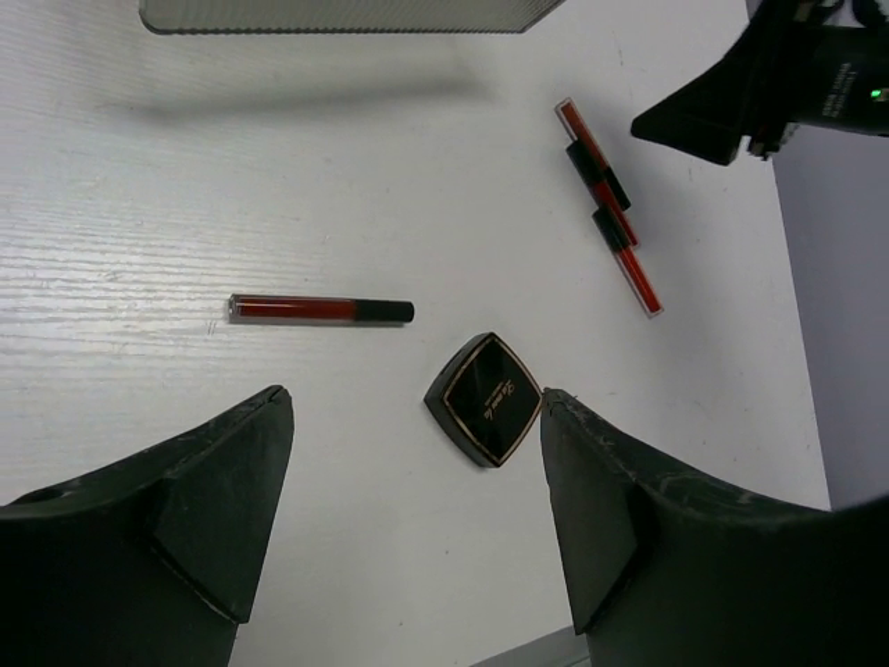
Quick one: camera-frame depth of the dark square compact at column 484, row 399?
It's about 33.5 centimeters away.
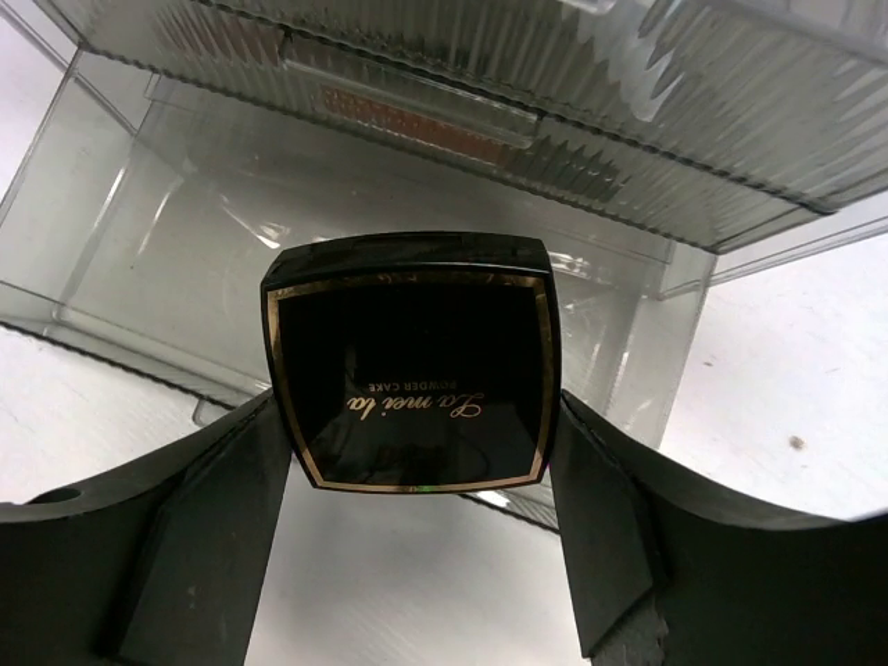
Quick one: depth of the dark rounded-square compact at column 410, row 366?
It's about 12.5 centimeters away.
